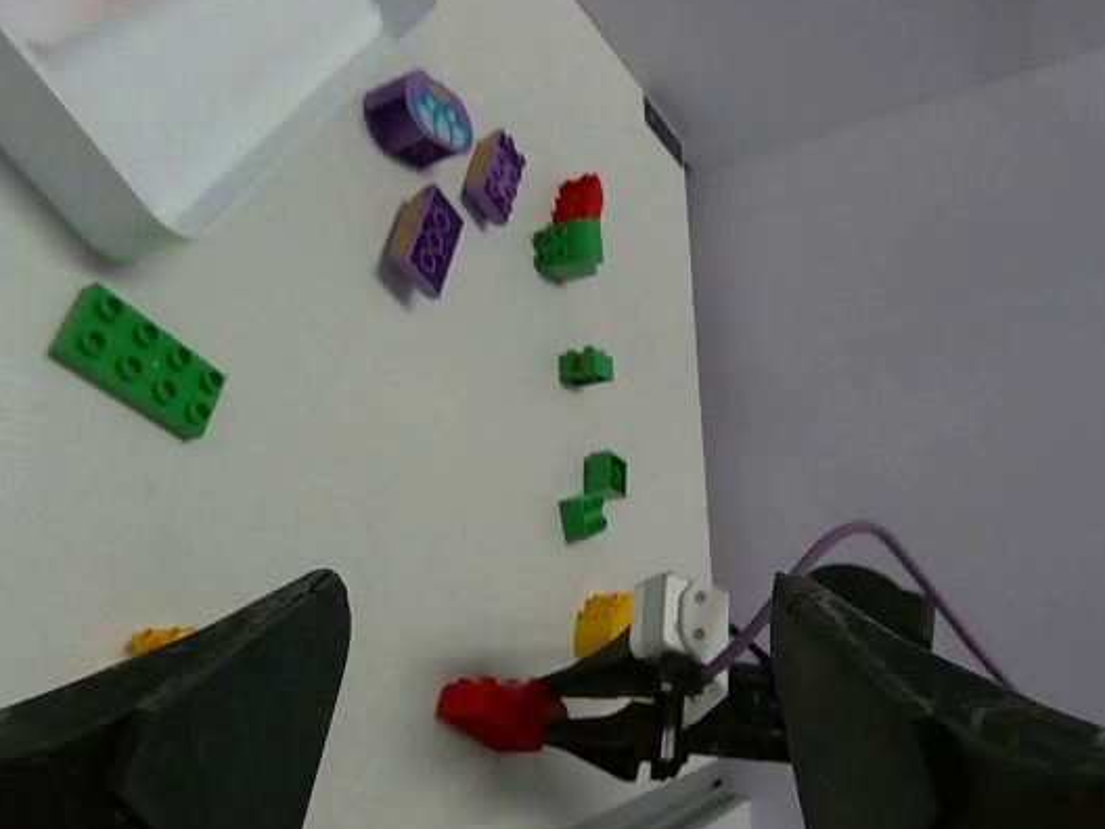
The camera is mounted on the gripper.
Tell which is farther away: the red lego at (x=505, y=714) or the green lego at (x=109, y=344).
red lego

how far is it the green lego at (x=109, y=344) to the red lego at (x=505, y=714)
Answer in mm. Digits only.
284

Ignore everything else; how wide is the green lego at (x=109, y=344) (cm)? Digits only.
3.2

